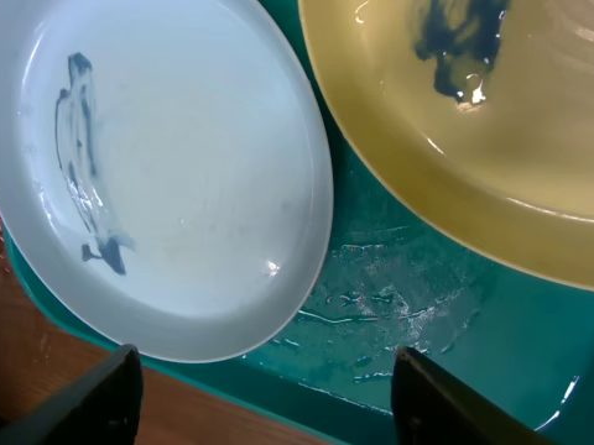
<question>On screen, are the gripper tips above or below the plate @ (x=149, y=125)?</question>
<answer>Below.</answer>
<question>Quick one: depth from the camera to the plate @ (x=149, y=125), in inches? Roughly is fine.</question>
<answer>7 inches.</answer>
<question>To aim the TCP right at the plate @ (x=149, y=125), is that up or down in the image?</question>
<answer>Up.</answer>
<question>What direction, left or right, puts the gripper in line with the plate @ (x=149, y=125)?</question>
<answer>Left.</answer>
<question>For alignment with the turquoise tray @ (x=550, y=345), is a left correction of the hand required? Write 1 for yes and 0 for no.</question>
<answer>0</answer>
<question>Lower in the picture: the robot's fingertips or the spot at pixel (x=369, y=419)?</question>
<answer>The spot at pixel (x=369, y=419).</answer>
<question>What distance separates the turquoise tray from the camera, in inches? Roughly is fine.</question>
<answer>6 inches.</answer>
